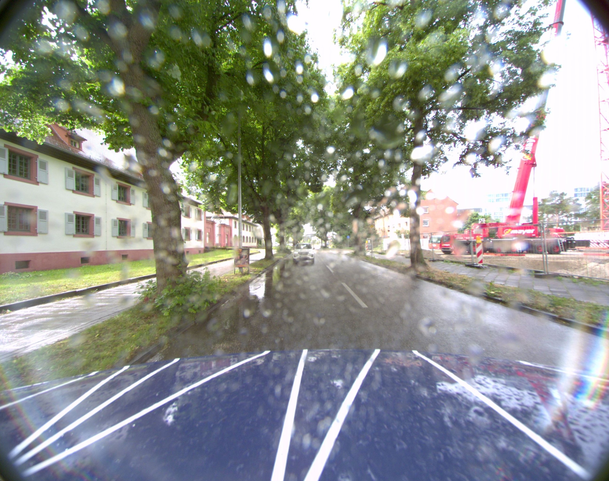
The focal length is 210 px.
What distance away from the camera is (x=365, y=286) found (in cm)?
775

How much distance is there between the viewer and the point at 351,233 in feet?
172

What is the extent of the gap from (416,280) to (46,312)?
1160 cm

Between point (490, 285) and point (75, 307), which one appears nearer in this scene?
point (75, 307)

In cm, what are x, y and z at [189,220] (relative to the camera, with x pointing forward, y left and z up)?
(2795, 1520, 288)

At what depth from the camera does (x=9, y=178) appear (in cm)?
1108

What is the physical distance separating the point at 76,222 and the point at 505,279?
2417 cm

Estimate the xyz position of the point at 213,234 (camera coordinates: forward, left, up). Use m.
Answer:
(35.68, 15.41, 1.46)

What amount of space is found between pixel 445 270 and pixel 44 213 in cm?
2264

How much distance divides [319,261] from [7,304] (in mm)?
14551

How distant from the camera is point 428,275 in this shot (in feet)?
30.4

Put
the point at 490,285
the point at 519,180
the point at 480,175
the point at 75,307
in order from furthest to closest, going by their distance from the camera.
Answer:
the point at 519,180
the point at 480,175
the point at 490,285
the point at 75,307

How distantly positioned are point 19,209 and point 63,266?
379 centimetres

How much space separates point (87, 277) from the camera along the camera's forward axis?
28.6 ft

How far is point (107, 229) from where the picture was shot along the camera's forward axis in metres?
16.5

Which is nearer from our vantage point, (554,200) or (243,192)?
(243,192)

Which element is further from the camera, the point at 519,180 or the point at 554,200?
the point at 554,200

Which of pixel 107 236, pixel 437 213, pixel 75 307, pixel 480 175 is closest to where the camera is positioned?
pixel 75 307

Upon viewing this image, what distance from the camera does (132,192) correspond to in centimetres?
1882

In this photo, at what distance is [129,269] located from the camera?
11.4 metres

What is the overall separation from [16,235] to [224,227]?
1152 inches

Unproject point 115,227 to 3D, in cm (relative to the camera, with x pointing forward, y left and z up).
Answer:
(1704, 1520, 121)

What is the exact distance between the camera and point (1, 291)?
20.0 feet
